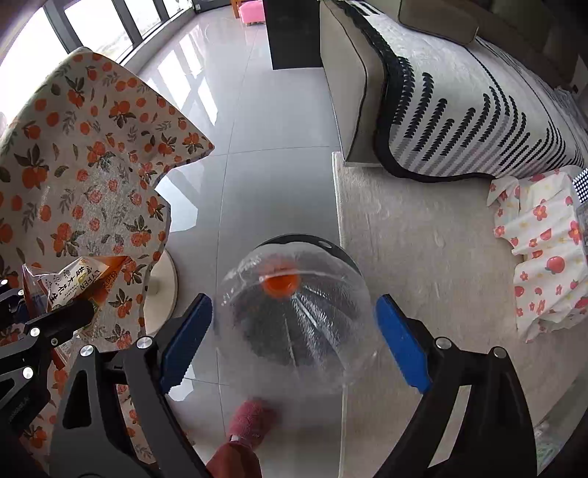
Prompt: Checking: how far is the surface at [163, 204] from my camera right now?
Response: Its depth is about 15.8 inches.

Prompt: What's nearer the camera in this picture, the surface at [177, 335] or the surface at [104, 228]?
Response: The surface at [177, 335] is closer.

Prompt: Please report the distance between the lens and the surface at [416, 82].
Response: Somewhere near 12.7 inches.

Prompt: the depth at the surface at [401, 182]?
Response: Roughly 27.5 inches from the viewpoint.

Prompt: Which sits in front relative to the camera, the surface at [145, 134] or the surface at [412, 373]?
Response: The surface at [412, 373].

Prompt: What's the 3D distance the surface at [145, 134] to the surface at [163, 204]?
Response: Estimated: 6.2 inches.

